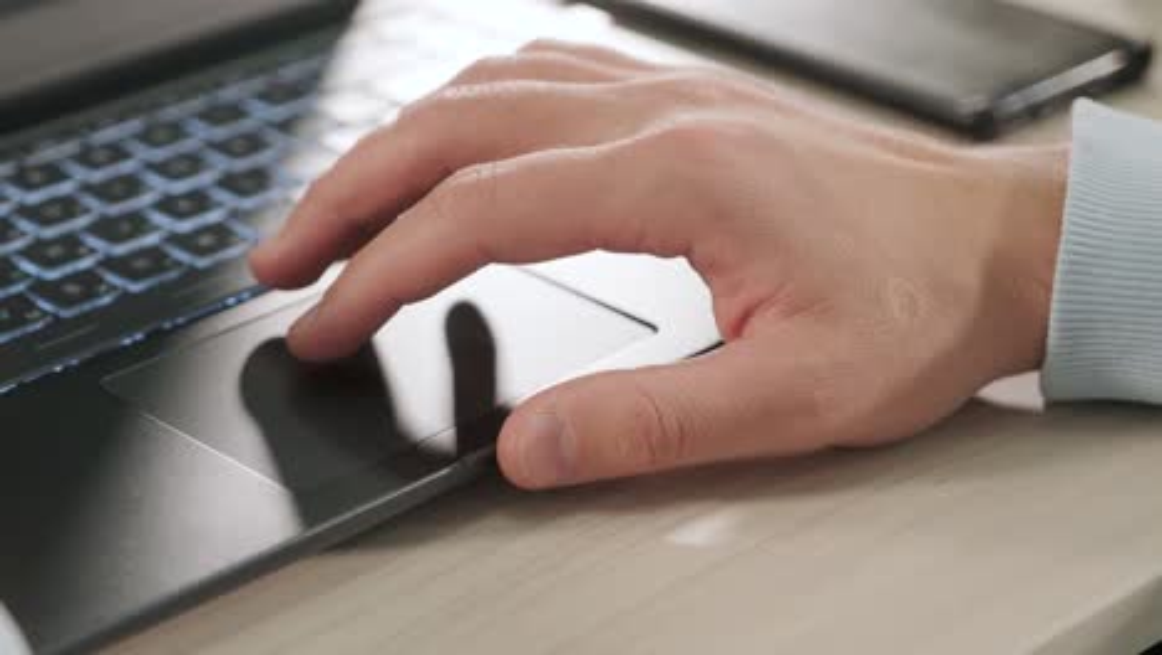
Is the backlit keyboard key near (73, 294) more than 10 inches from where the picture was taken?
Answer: Yep
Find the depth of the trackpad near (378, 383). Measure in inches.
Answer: 21.2 inches
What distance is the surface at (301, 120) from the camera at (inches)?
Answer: 25.9 inches
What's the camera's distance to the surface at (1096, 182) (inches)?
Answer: 21.8 inches
